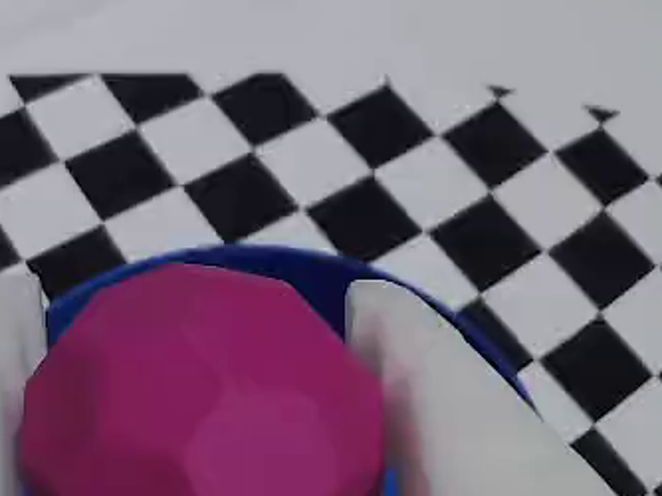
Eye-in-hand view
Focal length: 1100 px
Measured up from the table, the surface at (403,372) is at 0.108 meters.
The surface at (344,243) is 0.000 meters above the table.
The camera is 0.196 meters above the table.
